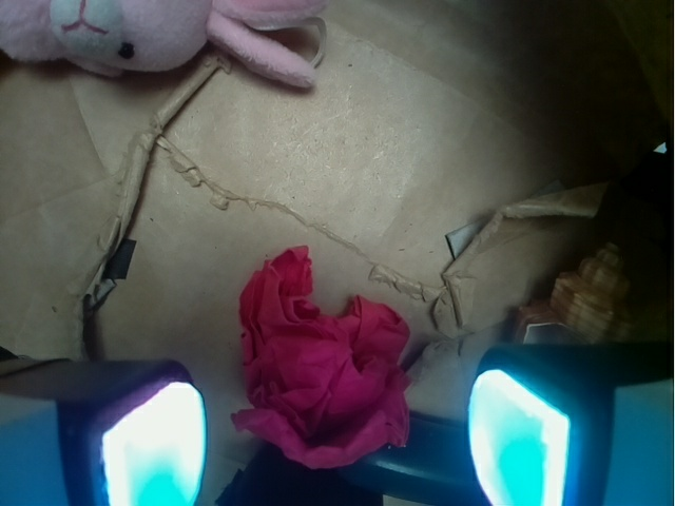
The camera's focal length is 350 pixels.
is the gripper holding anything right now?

it doesn't look like it's gripping anything, the jaws are wide open.

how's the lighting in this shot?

dim, with bright glowing cyan patches

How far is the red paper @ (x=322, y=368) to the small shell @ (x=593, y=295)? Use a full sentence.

The distance separating the red paper @ (x=322, y=368) and the small shell @ (x=593, y=295) is roughly 8.4 centimeters.

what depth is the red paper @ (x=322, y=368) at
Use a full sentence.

Relative to the camera, the red paper @ (x=322, y=368) sits at a depth of 8.4 centimeters.

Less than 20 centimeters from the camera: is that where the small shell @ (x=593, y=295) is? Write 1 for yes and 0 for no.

1

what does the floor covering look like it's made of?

creased brown paper

